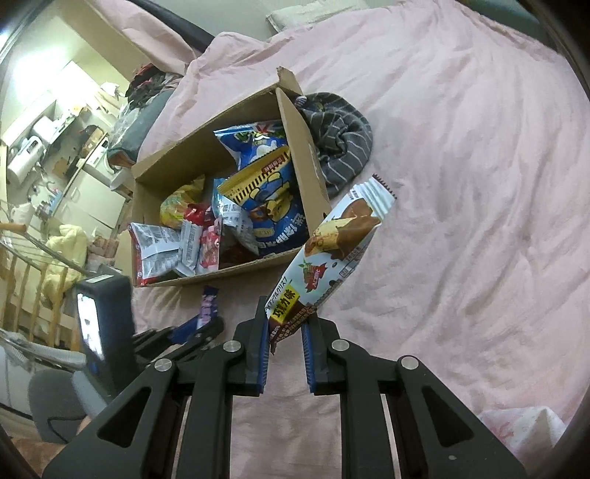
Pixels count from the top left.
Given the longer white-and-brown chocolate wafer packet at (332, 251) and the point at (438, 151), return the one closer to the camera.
the longer white-and-brown chocolate wafer packet at (332, 251)
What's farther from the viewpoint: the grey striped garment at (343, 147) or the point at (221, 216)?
the grey striped garment at (343, 147)
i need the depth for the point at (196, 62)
25.3 inches
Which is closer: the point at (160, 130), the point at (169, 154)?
the point at (169, 154)
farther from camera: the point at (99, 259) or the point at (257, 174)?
the point at (99, 259)
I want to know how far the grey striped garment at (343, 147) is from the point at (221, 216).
7.1 inches
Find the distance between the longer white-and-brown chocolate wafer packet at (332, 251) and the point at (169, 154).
11.9 inches
